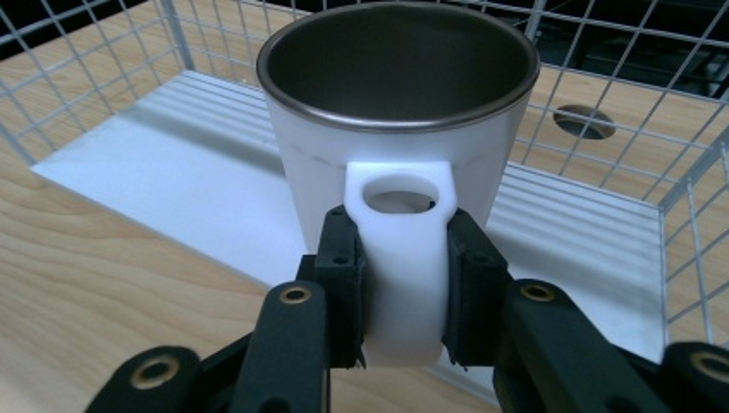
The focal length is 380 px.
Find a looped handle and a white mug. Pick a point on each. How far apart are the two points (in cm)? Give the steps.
Looped handle: pixel (401, 233), depth: about 8.2 cm
White mug: pixel (391, 150), depth: about 9.4 cm
Gap in the image plane: about 2.0 cm
Depth gap = 9.4 - 8.2 = 1.2 cm
Distance = sqrt(gap in the image plane^2 + depth gap^2) = sqrt(2.0^2 + 1.2^2) = 2.3 cm
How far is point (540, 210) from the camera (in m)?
0.227
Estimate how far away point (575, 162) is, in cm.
27.8
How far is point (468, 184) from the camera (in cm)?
11.5
